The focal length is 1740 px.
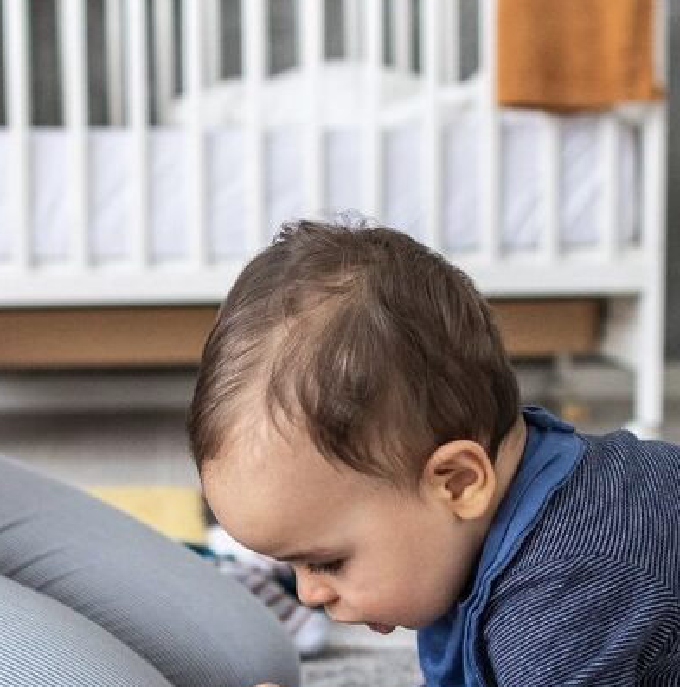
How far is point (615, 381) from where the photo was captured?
328cm

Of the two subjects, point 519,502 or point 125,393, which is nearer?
point 519,502

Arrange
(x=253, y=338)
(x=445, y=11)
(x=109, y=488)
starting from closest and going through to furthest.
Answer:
(x=253, y=338) → (x=109, y=488) → (x=445, y=11)

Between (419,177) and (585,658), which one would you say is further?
(419,177)

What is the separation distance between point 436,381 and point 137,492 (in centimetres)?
149

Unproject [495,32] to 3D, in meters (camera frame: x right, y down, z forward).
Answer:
(0.23, -0.46, 2.61)

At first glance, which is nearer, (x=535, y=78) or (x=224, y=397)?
(x=224, y=397)

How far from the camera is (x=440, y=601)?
2.87 feet

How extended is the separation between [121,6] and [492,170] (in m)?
0.83

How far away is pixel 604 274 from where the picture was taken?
272 cm

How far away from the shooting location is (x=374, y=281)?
822mm

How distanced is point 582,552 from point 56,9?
96.3 inches

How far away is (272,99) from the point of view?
2.79 m

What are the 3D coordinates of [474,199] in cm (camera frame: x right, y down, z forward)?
(21, -22, 270)

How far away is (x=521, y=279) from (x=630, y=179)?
23cm

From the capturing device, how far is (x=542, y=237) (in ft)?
8.86

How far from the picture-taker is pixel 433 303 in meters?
0.83

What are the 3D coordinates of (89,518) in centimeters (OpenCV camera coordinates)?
(-18, 12, 123)

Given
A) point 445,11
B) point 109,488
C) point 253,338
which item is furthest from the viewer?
point 445,11

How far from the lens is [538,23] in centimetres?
259

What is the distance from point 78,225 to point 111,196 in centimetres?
8

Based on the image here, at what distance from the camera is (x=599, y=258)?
272cm

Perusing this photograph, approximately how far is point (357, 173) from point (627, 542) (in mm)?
1859
